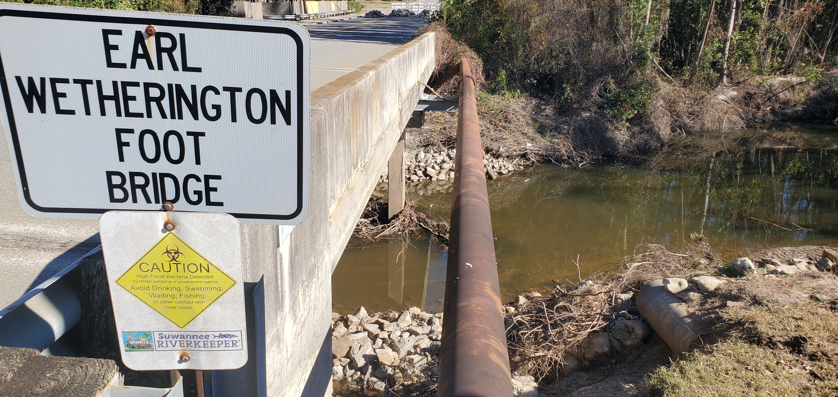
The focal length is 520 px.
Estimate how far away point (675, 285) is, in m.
6.340
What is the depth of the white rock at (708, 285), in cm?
619.9
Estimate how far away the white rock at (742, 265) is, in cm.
720.7
